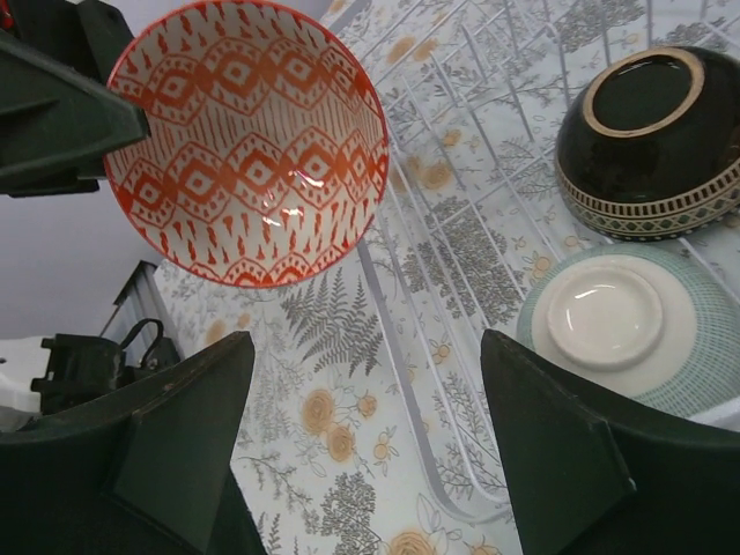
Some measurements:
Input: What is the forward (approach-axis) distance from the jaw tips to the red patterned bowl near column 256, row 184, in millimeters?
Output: About 107 millimeters, forward only.
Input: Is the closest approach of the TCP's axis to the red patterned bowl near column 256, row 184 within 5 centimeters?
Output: no
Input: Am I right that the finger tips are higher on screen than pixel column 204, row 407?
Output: Yes.
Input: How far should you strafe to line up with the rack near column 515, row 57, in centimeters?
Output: Roughly 13.0 centimeters right for the rack near column 515, row 57.
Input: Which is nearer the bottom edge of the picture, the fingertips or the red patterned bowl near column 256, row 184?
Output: The fingertips are nearer the bottom of the picture than the red patterned bowl near column 256, row 184.
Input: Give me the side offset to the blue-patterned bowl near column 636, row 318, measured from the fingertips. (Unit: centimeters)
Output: Roughly 11.7 centimeters right for the blue-patterned bowl near column 636, row 318.
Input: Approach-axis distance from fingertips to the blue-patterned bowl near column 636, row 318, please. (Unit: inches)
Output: Approx. 1.3 inches.
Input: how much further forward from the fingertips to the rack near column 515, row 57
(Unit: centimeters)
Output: 33.6 centimeters.
